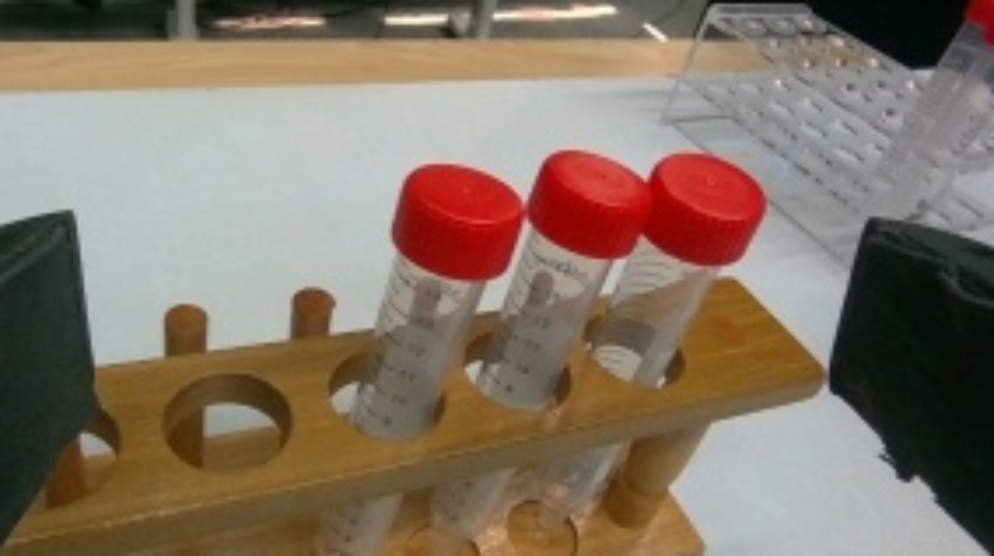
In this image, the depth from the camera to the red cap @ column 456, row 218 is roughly 12 cm.
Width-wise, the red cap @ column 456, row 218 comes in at 2 cm.
